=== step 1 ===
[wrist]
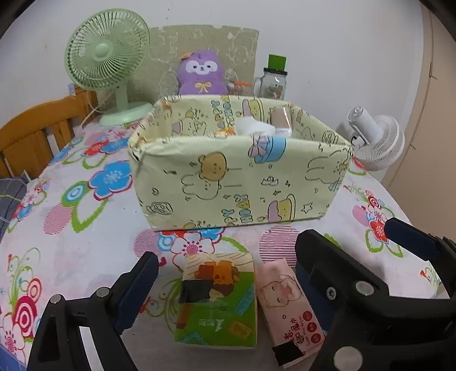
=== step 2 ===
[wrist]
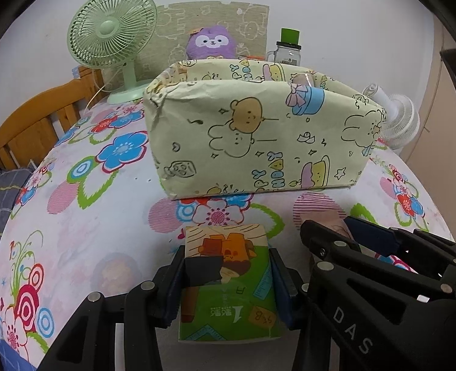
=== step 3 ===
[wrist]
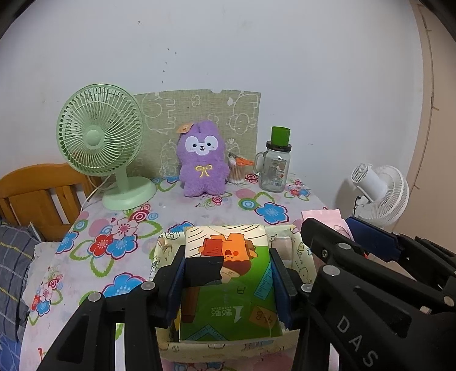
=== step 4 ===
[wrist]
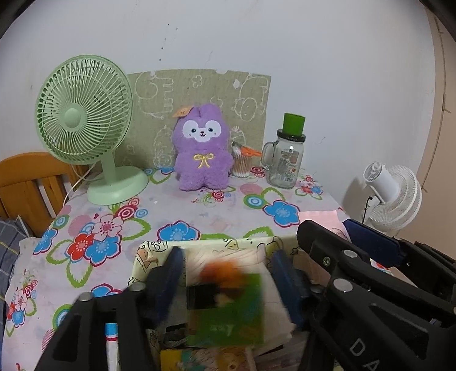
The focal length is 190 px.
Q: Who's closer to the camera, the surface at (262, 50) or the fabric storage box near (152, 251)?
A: The fabric storage box near (152, 251).
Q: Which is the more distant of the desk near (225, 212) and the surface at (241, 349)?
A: The desk near (225, 212).
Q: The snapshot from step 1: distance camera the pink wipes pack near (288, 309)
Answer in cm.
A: 11.3cm.
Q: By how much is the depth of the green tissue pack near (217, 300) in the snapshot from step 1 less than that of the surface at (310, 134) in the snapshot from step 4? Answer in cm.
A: 45.1cm.
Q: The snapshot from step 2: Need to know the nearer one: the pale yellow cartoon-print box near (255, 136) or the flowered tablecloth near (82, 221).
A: The pale yellow cartoon-print box.
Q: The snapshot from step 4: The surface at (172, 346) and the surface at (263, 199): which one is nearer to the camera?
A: The surface at (172, 346).
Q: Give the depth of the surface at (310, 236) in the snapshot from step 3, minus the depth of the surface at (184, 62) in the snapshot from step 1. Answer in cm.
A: -34.7cm.
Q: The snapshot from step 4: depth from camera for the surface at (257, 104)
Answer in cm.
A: 49.0cm.
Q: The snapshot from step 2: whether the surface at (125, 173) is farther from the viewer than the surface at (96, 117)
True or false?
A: False.
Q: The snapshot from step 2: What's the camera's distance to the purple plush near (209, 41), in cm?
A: 39.7cm.
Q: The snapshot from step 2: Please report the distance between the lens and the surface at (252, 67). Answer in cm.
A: 20.8cm.
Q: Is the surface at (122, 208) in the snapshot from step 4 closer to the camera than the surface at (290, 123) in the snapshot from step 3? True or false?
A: True.
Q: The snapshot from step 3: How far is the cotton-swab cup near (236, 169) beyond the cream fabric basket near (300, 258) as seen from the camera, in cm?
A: 33.4cm.
